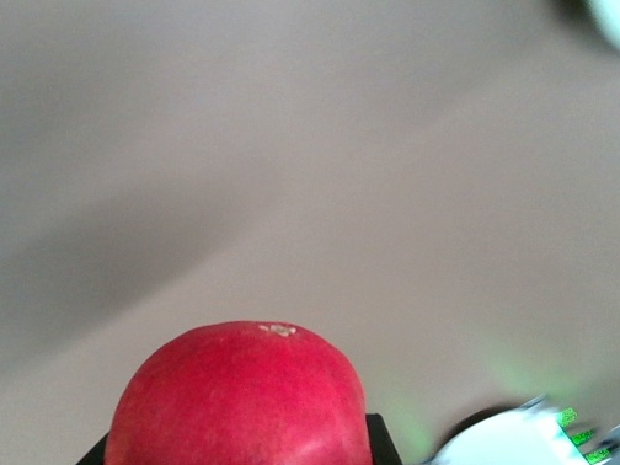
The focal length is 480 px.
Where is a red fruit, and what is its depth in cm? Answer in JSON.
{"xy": [236, 452], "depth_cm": 10.4}
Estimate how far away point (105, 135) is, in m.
0.28
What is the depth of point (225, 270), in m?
0.35
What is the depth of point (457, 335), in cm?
47.8
